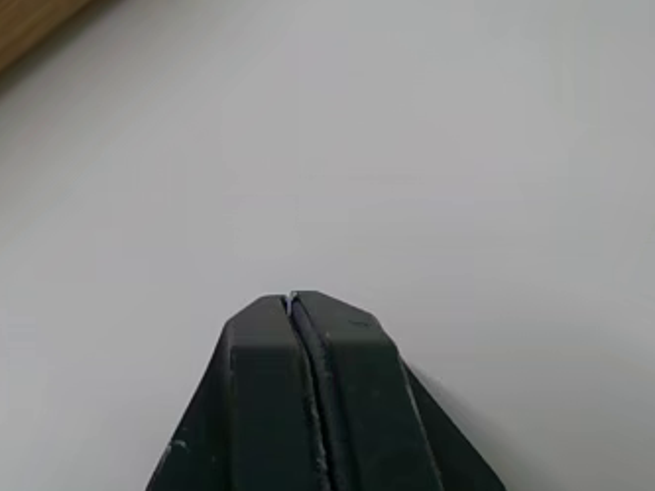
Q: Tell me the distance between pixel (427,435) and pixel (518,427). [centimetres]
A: 2.7 centimeters
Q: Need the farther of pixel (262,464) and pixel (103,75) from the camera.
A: pixel (103,75)
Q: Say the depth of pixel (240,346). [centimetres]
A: 7.2 centimeters
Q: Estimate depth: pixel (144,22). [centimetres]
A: 13.2 centimeters
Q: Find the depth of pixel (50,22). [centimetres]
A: 12.4 centimeters
